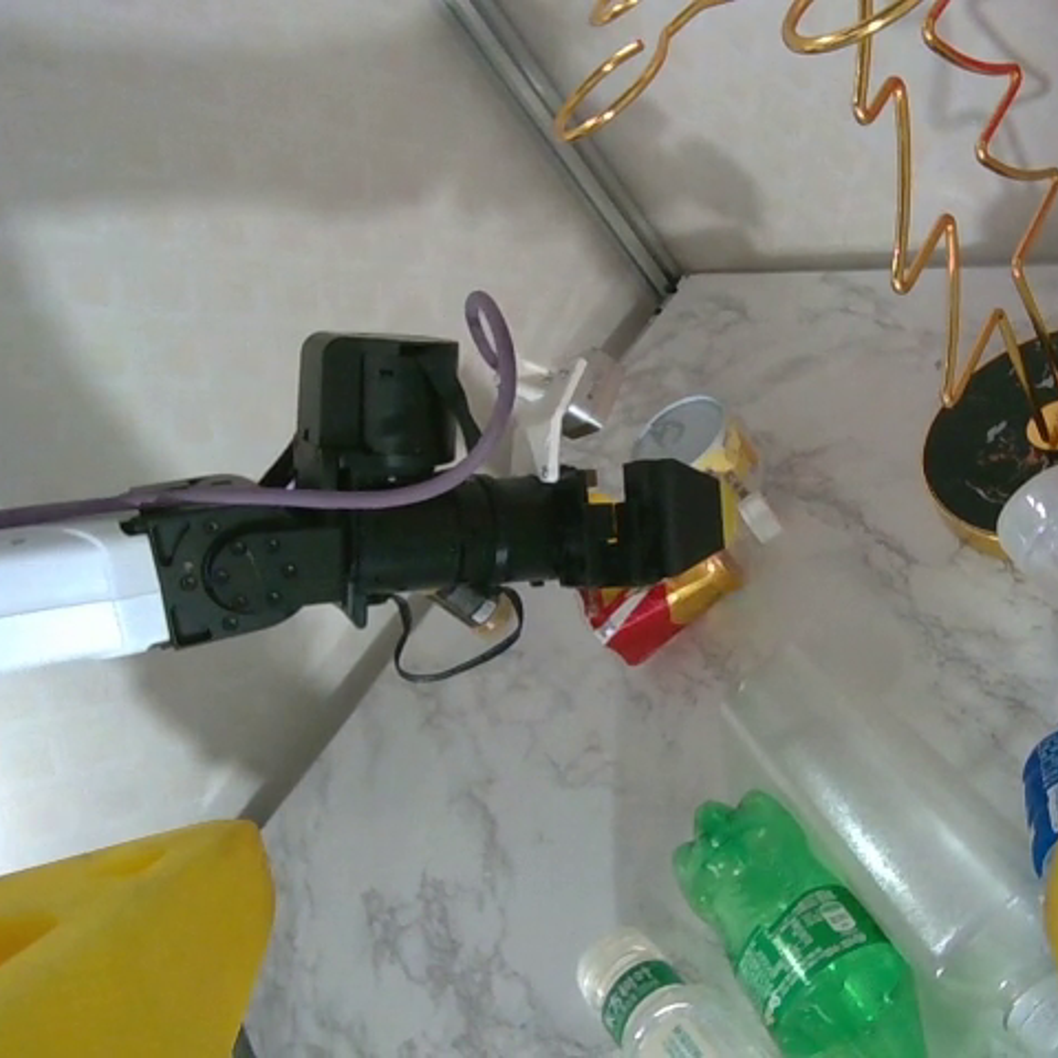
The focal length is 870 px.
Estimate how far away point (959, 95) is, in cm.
53.4
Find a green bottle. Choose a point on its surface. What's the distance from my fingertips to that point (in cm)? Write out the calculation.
Where the fingertips would meet: at (659, 871), depth ≈ 9.3 cm
Green bottle: at (818, 968), depth ≈ 32.7 cm
Ahead = object depth - fingertip depth = 32.7 - 9.3 = 23.4 cm
Right of the fingertips ≈ 6.2 cm
Down from the fingertips ≈ 12.8 cm
Distance = √(ahead² + right² + down²) = √(23.4² + 6.2² + 12.8²) = 27.4 cm
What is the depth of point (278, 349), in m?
0.70
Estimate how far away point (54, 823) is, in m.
0.66
